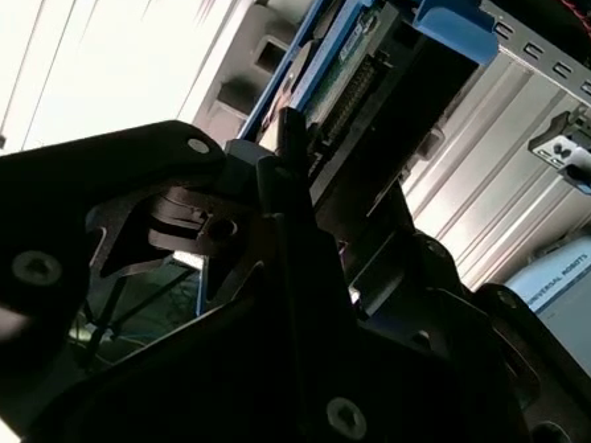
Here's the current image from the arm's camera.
Which is further off, the spot at x=341, y=382 or the spot at x=480, y=253? Answer: the spot at x=480, y=253
Need depth of the spot at x=241, y=123 from the camera. Answer: 19.1 inches
Find the real distance, not the image one, between the spot at x=343, y=208 and the spot at x=241, y=123. Answer: 14.5 inches
How far off is the spot at x=480, y=253 from the spot at x=573, y=332? Answer: 5.7 inches
Determine the additional camera distance of the spot at x=573, y=332 over the spot at x=343, y=208. Answer: 18.2 inches
Estimate depth: the spot at x=514, y=201. Answer: 21.3 inches
